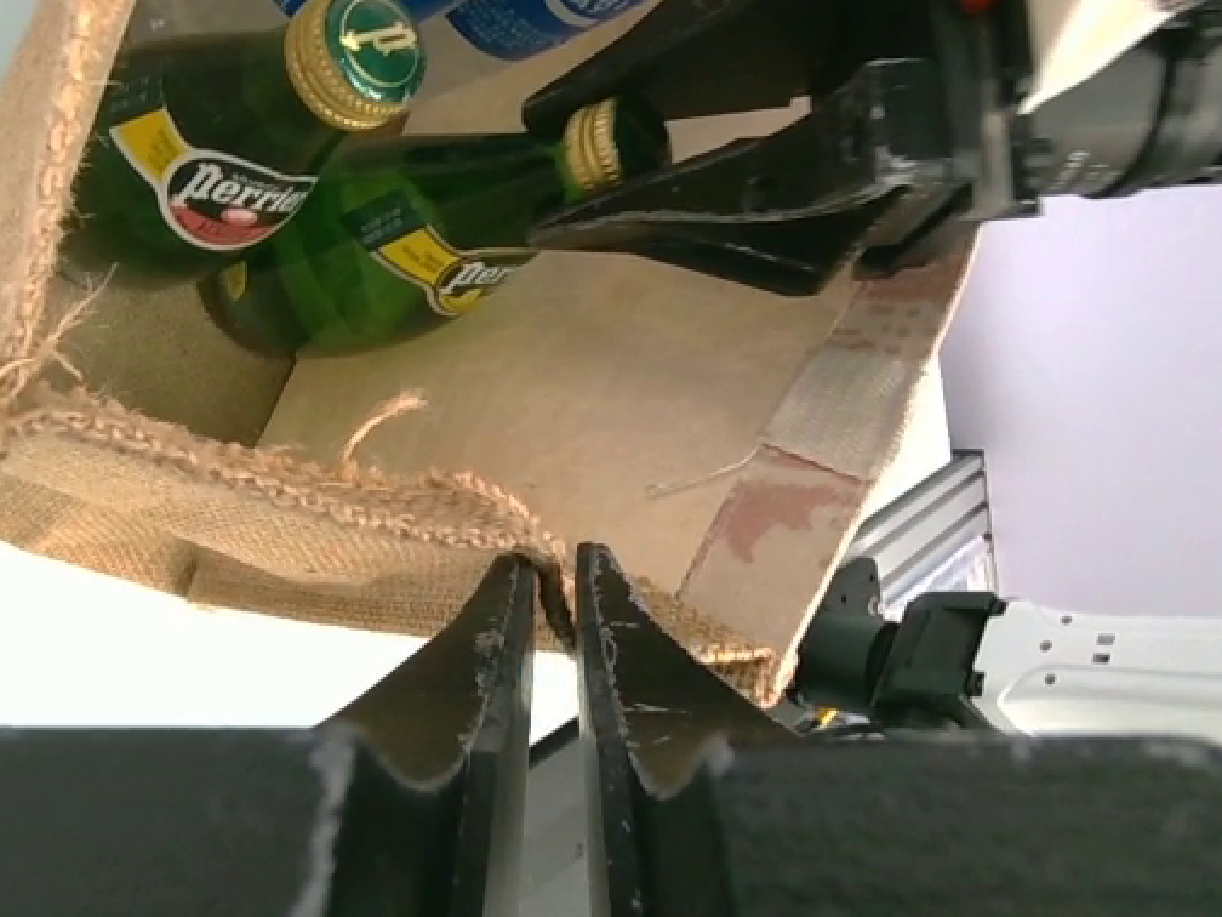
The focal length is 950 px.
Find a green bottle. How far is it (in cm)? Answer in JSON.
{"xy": [219, 132], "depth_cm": 23.0}
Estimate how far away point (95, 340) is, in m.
0.330
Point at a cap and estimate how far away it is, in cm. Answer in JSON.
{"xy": [352, 42], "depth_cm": 19.8}
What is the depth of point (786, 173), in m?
0.198
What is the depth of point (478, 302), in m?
0.302
